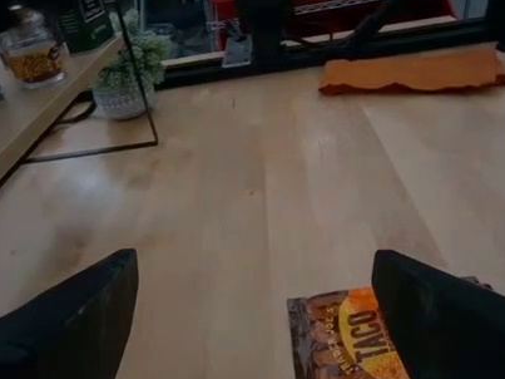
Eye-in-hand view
| lateral gap to the green-lidded jar at (85, 25) | 14.4 cm left |
| end effector to the green-lidded jar at (85, 25) axial | 33.1 cm |
| TCP vertical move in camera frame for the green-lidded jar at (85, 25) | up |
